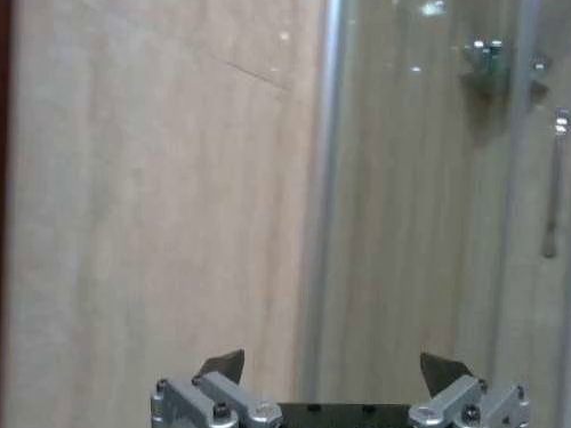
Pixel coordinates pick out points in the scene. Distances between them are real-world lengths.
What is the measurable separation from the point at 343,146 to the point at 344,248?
0.17 meters

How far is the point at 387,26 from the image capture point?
0.72 m

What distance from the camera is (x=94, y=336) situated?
0.57m

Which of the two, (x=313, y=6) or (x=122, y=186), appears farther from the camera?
(x=313, y=6)

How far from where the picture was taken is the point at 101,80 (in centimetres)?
56.5

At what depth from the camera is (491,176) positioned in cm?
54.0

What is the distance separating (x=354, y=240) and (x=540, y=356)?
0.35 m

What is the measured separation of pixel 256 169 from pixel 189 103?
6.15 inches

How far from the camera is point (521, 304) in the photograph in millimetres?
508

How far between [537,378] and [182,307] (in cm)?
55.9

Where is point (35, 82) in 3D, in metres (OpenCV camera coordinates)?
(-0.324, -0.128, 0.520)

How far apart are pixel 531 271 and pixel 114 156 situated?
622mm

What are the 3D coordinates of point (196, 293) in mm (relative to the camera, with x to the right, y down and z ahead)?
(-154, 106, 666)

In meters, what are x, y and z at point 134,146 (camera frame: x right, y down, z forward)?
(-0.230, -0.077, 0.596)

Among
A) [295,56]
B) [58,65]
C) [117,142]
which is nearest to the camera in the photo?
[58,65]

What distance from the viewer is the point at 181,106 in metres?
0.64

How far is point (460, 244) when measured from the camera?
0.57 m

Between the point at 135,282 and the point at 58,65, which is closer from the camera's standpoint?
the point at 58,65

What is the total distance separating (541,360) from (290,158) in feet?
1.70

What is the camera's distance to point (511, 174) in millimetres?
516

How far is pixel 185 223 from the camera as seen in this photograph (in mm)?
650

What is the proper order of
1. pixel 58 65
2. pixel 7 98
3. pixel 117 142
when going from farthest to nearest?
pixel 117 142 → pixel 58 65 → pixel 7 98

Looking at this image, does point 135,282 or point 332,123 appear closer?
point 135,282
